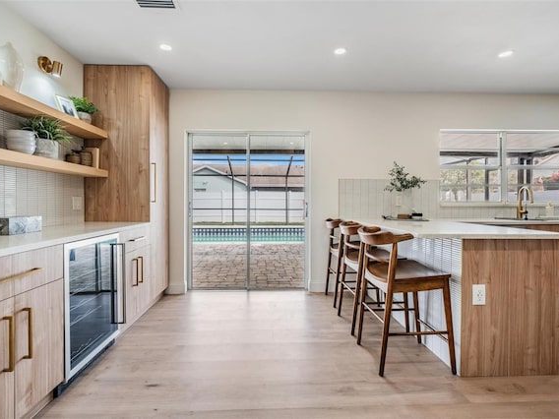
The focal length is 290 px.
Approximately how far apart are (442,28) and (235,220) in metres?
2.95

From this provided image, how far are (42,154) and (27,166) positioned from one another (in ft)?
0.43

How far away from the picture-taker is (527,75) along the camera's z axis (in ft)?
10.7

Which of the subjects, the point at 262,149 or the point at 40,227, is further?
the point at 262,149

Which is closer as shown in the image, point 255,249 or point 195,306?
point 195,306

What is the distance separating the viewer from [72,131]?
2.63m

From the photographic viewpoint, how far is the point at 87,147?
116 inches

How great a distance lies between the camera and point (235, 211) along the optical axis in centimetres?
392

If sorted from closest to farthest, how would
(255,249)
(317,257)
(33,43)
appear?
(33,43) < (317,257) < (255,249)

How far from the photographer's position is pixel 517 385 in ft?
5.93

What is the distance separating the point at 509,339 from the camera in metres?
1.90

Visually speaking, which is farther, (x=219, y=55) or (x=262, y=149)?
(x=262, y=149)

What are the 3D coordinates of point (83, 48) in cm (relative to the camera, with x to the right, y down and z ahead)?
(-181, -148, 267)

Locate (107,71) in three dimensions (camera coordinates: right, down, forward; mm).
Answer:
(-1755, -1412, 2967)

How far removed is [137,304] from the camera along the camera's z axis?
2.60 metres

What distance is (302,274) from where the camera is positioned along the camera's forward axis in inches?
169

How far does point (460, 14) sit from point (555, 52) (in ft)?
4.53

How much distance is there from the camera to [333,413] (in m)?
1.55

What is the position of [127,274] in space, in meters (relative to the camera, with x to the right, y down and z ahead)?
(-1.26, 0.54, 2.41)

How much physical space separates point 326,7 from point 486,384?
2.71 meters

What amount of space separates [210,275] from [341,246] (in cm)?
205

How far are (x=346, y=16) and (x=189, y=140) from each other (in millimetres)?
2313

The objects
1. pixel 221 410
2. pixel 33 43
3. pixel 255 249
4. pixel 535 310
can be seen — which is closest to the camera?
pixel 221 410
